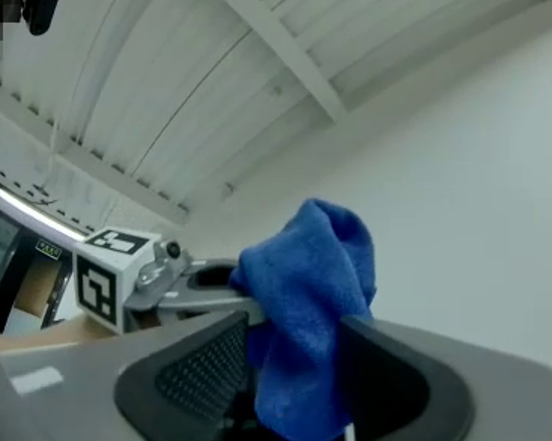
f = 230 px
the surface at (277, 121) or the surface at (360, 21) farther away ... the surface at (277, 121)
the surface at (205, 122) or the surface at (188, 68) farther away ... the surface at (205, 122)
the surface at (399, 288) or the surface at (218, 152) farther away ... the surface at (218, 152)
